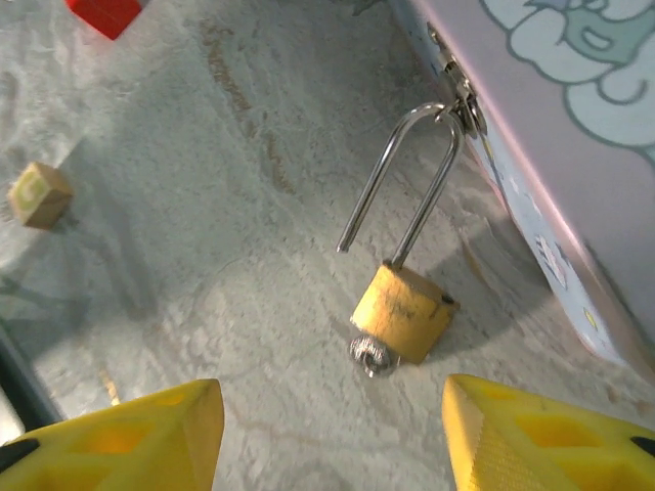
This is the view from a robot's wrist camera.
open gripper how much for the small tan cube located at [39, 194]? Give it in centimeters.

3.6 centimeters

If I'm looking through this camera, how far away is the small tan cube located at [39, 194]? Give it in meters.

0.232 meters

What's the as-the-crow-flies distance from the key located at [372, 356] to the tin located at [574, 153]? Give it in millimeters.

105 millimeters

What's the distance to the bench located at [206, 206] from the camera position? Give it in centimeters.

19.9 centimeters

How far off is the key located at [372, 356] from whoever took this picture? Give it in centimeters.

15.3 centimeters

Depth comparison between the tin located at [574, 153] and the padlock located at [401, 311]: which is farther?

The padlock

